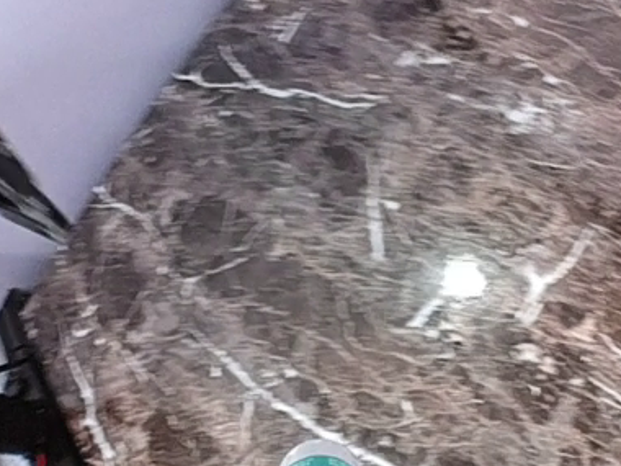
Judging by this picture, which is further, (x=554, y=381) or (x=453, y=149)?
(x=453, y=149)

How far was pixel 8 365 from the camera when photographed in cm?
59.7

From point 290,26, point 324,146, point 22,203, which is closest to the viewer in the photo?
point 22,203

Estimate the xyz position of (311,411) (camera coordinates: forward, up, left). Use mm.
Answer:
(373, -123, 0)

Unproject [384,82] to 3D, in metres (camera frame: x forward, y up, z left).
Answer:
(0.438, 0.121, -0.060)

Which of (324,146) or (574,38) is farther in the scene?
(324,146)

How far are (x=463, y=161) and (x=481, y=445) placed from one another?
18.8 cm

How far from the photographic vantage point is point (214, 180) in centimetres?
50.7

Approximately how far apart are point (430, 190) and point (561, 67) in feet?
0.423

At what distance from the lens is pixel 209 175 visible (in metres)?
0.515

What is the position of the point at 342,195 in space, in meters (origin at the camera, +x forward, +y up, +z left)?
(0.423, 0.028, -0.024)

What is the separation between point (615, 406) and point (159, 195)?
17.53 inches

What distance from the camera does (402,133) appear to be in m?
0.411

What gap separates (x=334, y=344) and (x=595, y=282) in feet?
0.586

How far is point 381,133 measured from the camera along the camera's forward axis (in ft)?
1.384

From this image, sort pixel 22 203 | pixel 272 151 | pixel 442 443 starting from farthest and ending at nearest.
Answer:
pixel 272 151 → pixel 442 443 → pixel 22 203

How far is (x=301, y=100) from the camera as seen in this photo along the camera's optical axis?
48.3cm

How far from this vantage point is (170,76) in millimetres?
658

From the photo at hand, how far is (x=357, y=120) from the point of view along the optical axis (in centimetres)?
44.0

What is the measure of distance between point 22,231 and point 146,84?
0.238 meters

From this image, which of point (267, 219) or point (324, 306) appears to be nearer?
point (324, 306)

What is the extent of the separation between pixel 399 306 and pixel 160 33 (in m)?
0.452

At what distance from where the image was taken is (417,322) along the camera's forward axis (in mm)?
353
